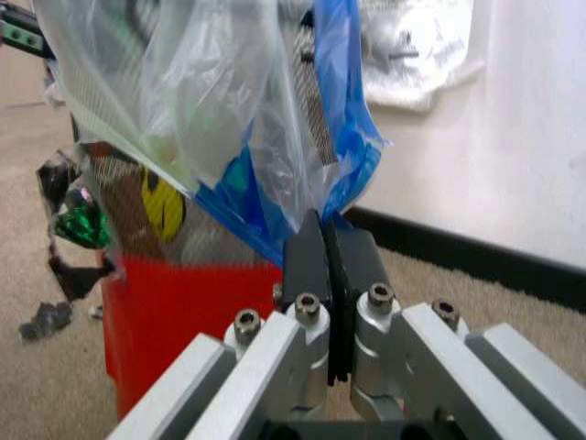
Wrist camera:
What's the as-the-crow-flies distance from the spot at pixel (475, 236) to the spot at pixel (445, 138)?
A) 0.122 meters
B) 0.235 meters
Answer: A)
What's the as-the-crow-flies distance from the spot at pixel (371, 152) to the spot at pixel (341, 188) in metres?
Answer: 0.018 meters
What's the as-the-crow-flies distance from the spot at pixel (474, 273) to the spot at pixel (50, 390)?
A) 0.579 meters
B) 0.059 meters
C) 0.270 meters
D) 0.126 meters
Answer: A)
